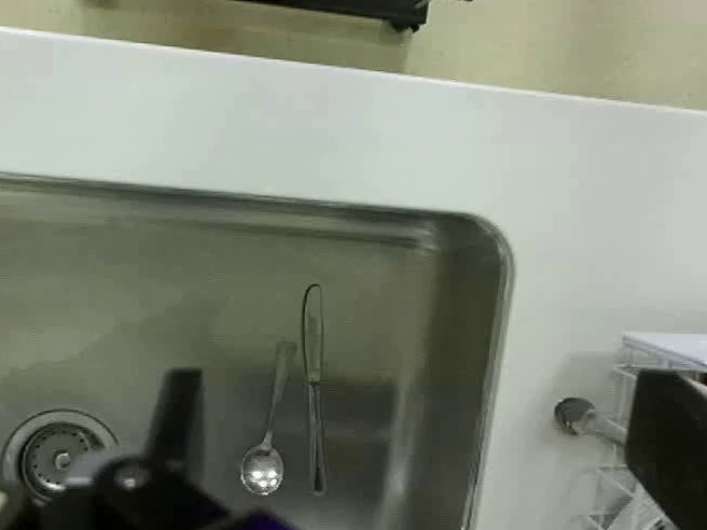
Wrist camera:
Locate a spoon with one point.
Answer:
column 272, row 422
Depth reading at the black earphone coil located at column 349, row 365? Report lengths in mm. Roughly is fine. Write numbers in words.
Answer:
not in the image
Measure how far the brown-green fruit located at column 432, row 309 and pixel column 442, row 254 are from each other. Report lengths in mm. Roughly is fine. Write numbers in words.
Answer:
can't see any brown-green fruit
I want to know how far the knife is from the camera. Report lengths in mm. Roughly is fine. Write numbers in words.
Answer:
seven hundred eighty-two millimetres
Which is closer: pixel column 42, row 17, the drain?
Answer:
the drain
